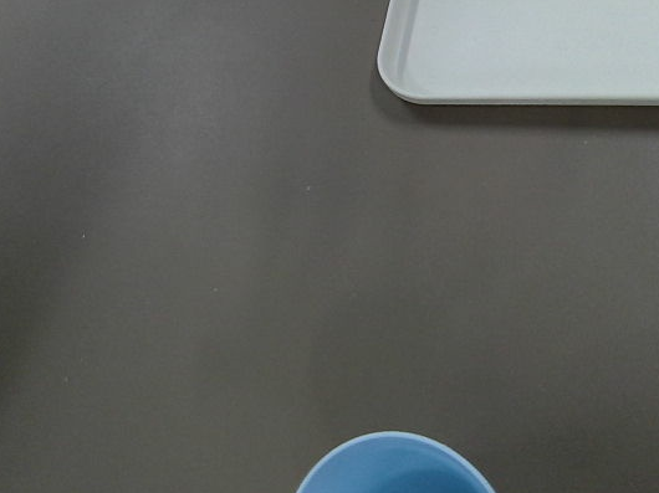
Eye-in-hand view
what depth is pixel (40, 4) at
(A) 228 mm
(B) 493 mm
(B) 493 mm

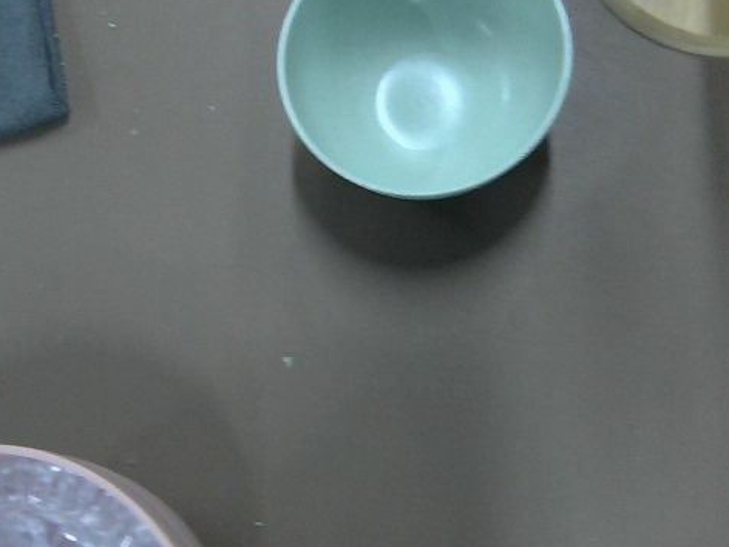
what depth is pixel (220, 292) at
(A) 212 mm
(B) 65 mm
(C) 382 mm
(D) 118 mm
(C) 382 mm

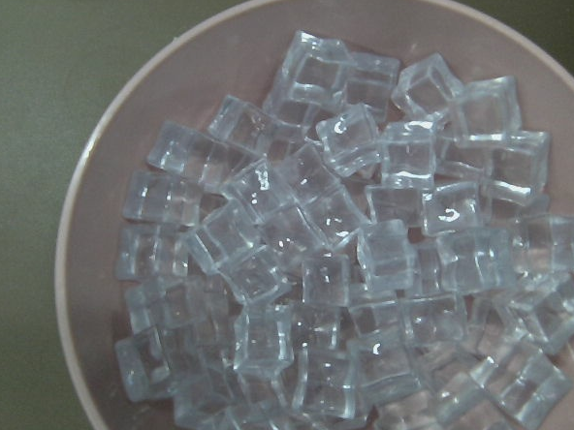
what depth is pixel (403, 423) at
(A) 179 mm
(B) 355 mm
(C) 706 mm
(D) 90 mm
(A) 179 mm

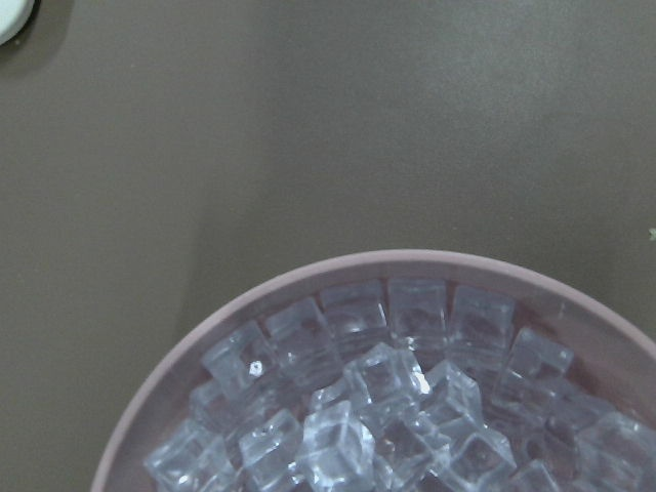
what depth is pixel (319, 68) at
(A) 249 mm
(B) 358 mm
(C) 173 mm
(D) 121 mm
(A) 249 mm

